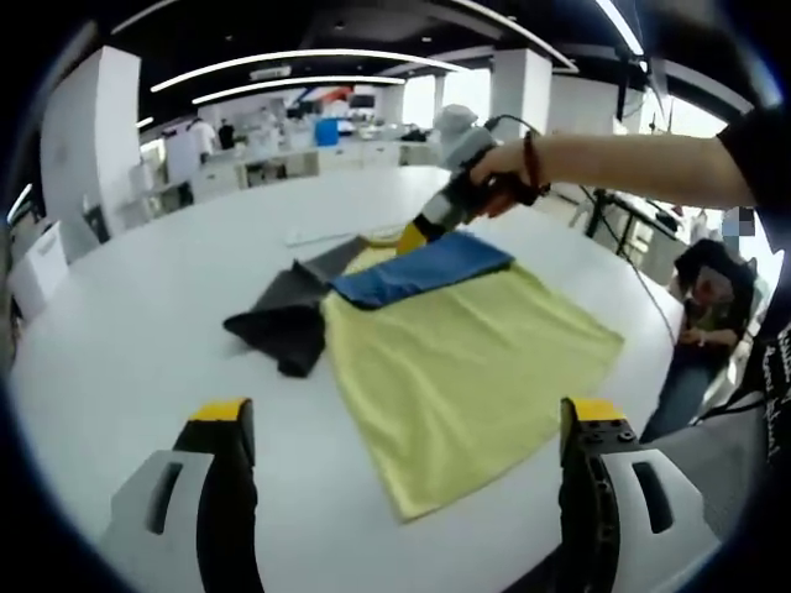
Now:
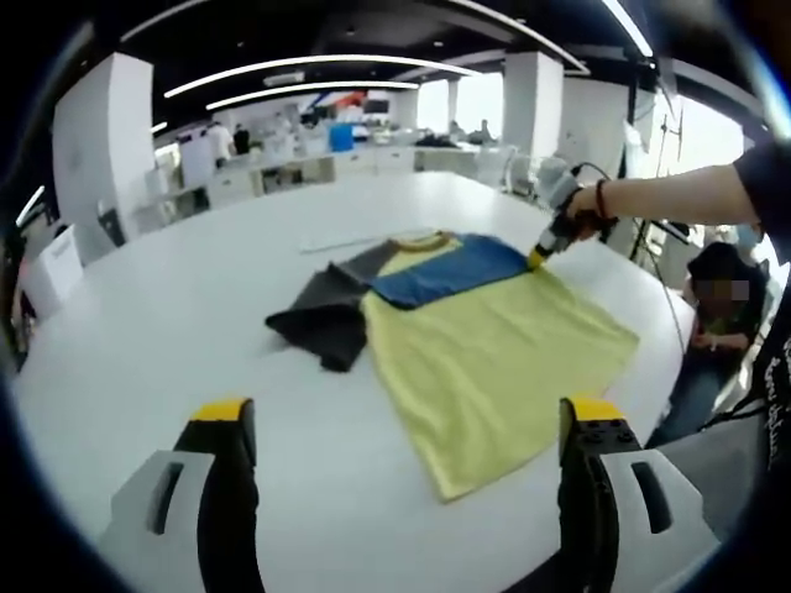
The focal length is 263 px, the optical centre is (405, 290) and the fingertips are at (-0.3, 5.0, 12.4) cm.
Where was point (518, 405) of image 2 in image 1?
[489, 413]
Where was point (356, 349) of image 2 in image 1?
[315, 353]
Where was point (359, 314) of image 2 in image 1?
[319, 316]
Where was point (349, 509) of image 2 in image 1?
[309, 527]
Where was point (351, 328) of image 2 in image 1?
[311, 330]
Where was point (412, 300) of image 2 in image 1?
[375, 300]
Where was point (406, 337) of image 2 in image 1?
[368, 340]
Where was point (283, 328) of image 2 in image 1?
[242, 330]
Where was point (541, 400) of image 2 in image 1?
[514, 408]
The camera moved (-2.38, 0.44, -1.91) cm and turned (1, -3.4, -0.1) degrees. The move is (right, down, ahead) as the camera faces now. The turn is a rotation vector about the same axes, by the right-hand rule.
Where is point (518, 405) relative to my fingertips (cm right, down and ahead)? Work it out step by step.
Same point in image 1: (489, 413)
Lens distortion: too large to triangulate
Estimated depth ≈ 22.7 cm
Right of the camera ≈ 11.3 cm
Down from the camera ≈ 11.6 cm
Offset = (right, down, depth) - fingertips = (11.3, 11.6, 22.7) - (-0.3, 5.0, 12.4) = (11.6, 6.6, 10.3) cm
Is that point where the fingertips would close? no
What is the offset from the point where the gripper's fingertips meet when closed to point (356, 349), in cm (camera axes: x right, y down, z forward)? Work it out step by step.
Same point in image 1: (315, 353)
Lens distortion: too large to triangulate
Estimated depth ≈ 28.4 cm
Right of the camera ≈ -5.4 cm
Down from the camera ≈ 6.6 cm
Offset = (right, down, depth) - fingertips = (-5.4, 6.6, 28.4) - (-0.3, 5.0, 12.4) = (-5.1, 1.6, 16.0) cm
Is that point where the fingertips would close? no
